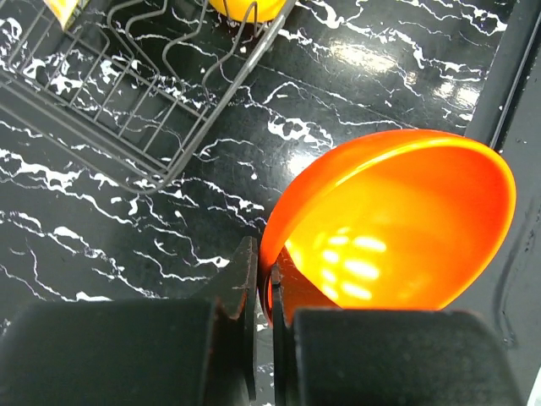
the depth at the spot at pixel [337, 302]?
8.2 cm.
